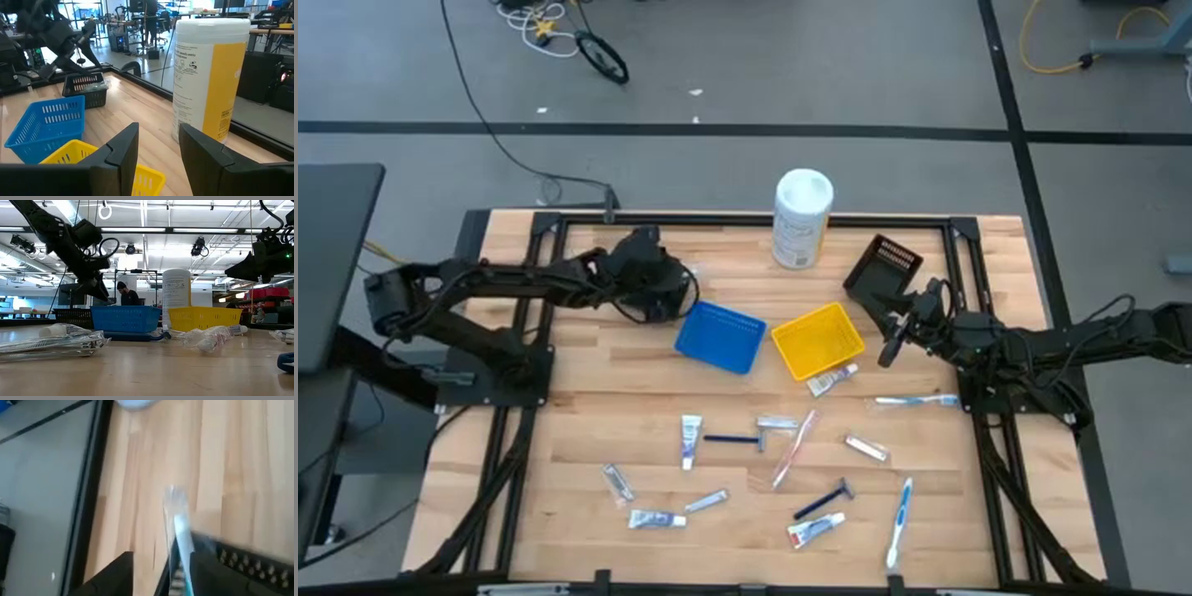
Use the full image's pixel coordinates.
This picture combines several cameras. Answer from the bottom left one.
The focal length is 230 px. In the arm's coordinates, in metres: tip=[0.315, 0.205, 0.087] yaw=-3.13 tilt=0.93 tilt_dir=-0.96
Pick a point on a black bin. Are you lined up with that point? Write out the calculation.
Black bin: pixel (270, 580)
Going straight down, the gripper lands at: (228, 583)
Gap right in the picture ≈ 0.037 m
Gap up in the picture ≈ -0.005 m
Picture right, in the arm's axes = (cos(yaw), sin(yaw)) = (cos(-3.13), sin(-3.13)) = (-1.000, -0.012)
Picture up, in the arm's axes = (-sin(yaw), cos(yaw)) = (0.012, -1.000)
Move = gap right × picture right + gap up × picture up = 0.037 × (-1.000, -0.012) + (-0.005) × (0.012, -1.000) = (-0.037, 0.005) m
Target = tip + move = (0.315, 0.205) + (-0.037, 0.005) = (0.278, 0.210) m
Distance to move = √((-0.037)² + 0.005²) = 0.037 m
Lined up (within 0.02 m)? 0.037 ≥ 0.02, so no
